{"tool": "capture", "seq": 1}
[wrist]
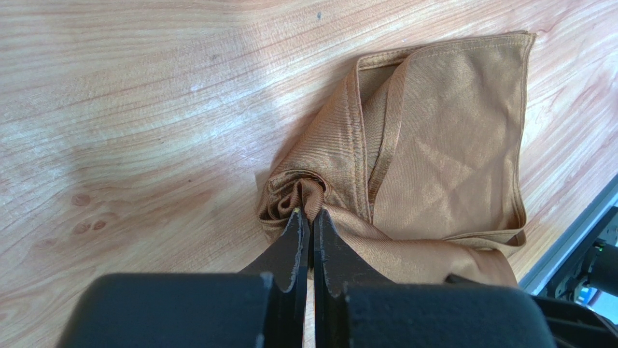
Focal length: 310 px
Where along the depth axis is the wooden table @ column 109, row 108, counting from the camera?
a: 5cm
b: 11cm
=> b
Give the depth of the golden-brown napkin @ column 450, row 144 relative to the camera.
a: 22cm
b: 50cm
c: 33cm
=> a
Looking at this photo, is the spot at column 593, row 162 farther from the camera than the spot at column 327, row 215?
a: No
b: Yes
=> b
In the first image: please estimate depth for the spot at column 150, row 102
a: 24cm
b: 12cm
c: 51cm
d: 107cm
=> b
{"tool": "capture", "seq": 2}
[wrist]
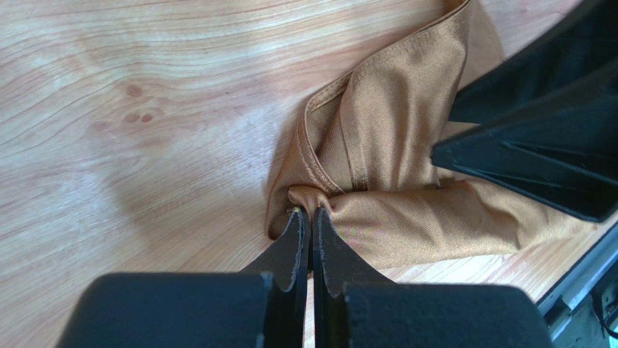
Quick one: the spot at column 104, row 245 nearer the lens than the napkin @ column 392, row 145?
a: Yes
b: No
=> a
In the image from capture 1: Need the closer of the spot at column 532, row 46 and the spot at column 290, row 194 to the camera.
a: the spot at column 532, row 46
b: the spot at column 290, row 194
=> b
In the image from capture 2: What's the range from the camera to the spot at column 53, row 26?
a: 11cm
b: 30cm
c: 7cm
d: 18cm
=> a
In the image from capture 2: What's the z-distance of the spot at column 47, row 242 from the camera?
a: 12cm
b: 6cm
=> a
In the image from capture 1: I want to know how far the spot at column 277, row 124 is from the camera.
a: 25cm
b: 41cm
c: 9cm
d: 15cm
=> d
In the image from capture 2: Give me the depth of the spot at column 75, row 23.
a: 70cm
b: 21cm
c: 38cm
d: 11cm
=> d
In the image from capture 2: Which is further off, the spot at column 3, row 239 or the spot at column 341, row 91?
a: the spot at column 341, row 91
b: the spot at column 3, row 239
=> a
